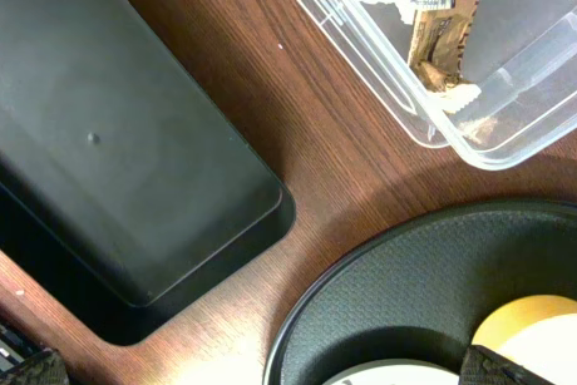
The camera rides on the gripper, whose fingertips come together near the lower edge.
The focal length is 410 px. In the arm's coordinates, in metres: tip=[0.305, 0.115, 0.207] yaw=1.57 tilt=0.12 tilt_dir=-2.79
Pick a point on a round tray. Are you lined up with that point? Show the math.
Round tray: pixel (398, 305)
Going straight down, the gripper lands at: (278, 176)
Gap right in the picture: about 0.100 m
Gap up in the picture: about -0.110 m
Picture right, in the arm's axes = (cos(yaw), sin(yaw)) = (cos(1.57), sin(1.57)) = (0.001, 1.000)
Picture up, in the arm's axes = (-sin(yaw), cos(yaw)) = (-1.000, 0.001)
Move = gap right * picture right + gap up * picture up = 0.100 * (0.001, 1.000) + (-0.110) * (-1.000, 0.001) = (0.110, 0.100) m
Goal = tip + move = (0.305, 0.115) + (0.110, 0.100) = (0.415, 0.215) m
Distance to move = sqrt(0.110^2 + 0.100^2) = 0.149 m
Lined up (within 0.02 m)? 0.149 >= 0.02, so no
